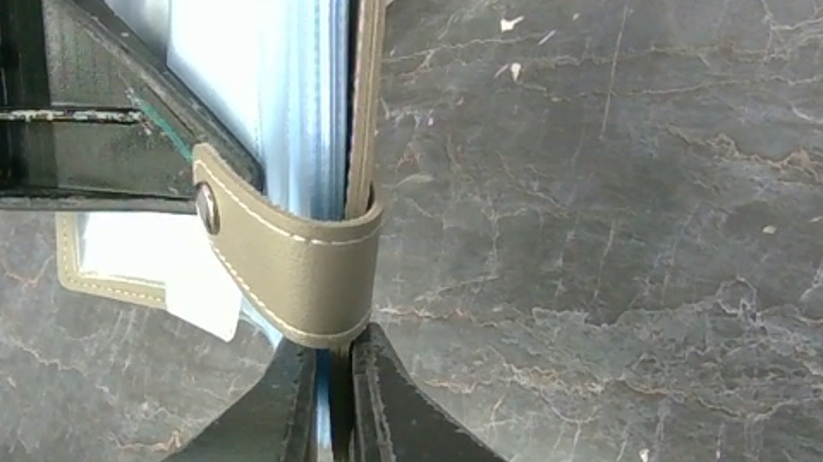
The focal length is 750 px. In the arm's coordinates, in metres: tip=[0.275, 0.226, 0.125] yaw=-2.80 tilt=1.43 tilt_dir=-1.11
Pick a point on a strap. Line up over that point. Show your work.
Strap: pixel (301, 263)
Where the gripper would land: (581, 447)
Offset right in the picture ~ 0.020 m (measured parallel to the ground, though from here the point appears left of the landing spot)
Offset up in the picture ~ -0.003 m
Picture right, in the arm's axes = (cos(yaw), sin(yaw)) = (cos(-2.80), sin(-2.80)) = (-0.942, -0.335)
Picture up, in the arm's axes = (-sin(yaw), cos(yaw)) = (0.335, -0.942)
Move = offset right * picture right + offset up * picture up = 0.020 * (-0.942, -0.335) + (-0.003) * (0.335, -0.942) = (-0.020, -0.004) m
Target = tip + move = (0.275, 0.226) + (-0.020, -0.004) = (0.255, 0.222) m
Length of the move = sqrt((-0.020)**2 + (-0.004)**2) = 0.02040 m
Lined up before the move (within 0.02 m)? 0.02040 >= 0.02, so no
